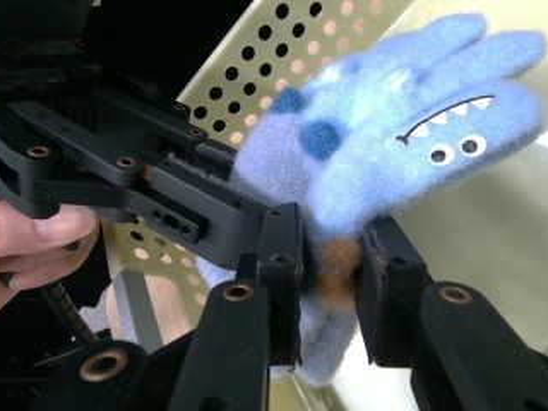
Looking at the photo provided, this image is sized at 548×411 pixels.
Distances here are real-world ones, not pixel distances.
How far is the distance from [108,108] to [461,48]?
0.417ft

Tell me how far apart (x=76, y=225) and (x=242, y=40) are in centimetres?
13.7

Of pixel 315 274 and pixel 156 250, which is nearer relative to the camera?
pixel 315 274

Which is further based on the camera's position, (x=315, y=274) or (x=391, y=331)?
(x=315, y=274)

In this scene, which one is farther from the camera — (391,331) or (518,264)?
(518,264)

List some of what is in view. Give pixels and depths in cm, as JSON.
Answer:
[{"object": "cuff", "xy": [334, 283], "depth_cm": 9.2}]

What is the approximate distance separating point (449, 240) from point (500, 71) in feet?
0.356

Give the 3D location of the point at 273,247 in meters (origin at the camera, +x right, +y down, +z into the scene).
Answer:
(0.000, 0.009, 0.077)

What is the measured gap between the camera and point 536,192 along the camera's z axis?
161 mm

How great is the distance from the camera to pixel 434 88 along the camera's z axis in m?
0.091

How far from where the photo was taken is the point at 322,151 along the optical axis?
107 mm

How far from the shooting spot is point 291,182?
0.409ft

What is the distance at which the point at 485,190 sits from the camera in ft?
0.576

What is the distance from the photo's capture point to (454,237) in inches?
7.01

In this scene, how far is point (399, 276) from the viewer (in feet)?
0.220

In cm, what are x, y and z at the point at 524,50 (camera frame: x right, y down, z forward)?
(6.1, -3.8, 8.8)

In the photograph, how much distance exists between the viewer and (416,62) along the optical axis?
0.328 ft

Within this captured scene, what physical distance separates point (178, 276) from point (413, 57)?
17.7 cm
